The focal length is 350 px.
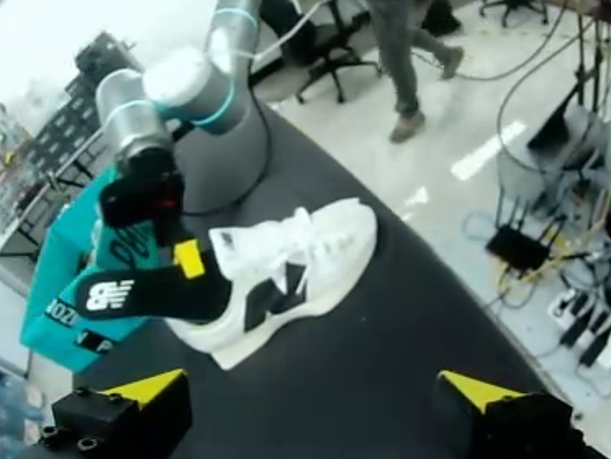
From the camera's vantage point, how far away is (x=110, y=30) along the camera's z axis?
2.331m

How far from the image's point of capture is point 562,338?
2.360 feet

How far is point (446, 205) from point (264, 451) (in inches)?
49.61

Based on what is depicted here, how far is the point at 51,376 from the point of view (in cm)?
201.4

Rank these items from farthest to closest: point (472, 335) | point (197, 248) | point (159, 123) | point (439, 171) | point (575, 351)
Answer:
point (439, 171) > point (575, 351) > point (159, 123) > point (197, 248) > point (472, 335)

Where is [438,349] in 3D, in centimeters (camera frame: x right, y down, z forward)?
(13.8, 12.5, 32.7)

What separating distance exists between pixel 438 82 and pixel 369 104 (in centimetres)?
47.7

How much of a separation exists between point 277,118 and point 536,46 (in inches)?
87.10

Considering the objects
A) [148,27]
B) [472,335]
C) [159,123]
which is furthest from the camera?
[148,27]

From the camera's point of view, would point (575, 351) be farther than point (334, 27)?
No

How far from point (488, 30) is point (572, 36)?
2.321ft

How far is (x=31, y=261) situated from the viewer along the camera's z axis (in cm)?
304.4

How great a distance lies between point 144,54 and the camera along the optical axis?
260.9cm

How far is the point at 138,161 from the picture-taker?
1.354 feet

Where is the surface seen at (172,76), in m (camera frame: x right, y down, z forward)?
(-0.200, -0.232, 0.459)

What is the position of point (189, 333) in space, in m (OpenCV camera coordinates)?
(-0.140, 0.123, 0.385)

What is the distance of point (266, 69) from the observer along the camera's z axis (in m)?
3.196

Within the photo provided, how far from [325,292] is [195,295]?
0.153 m

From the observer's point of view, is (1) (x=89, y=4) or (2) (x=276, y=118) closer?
(2) (x=276, y=118)

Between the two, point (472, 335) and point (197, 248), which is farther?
point (197, 248)

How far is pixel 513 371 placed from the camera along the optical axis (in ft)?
0.900

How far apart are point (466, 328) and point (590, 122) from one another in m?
1.080

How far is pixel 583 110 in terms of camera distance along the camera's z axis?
0.889m
